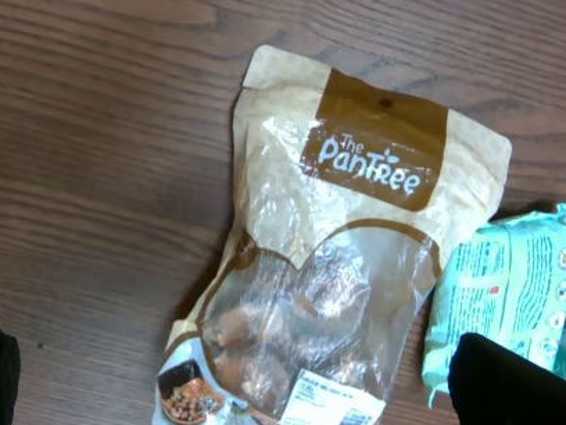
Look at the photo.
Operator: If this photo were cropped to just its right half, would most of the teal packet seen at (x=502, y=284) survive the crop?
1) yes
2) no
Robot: 1) yes
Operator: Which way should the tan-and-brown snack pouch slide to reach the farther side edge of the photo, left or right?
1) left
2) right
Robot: 1) left
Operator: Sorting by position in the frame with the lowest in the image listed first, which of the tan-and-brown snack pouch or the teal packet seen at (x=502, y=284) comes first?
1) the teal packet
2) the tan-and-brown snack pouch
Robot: 1) the teal packet
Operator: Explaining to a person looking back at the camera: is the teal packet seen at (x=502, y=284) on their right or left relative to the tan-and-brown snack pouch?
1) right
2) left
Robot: 2) left
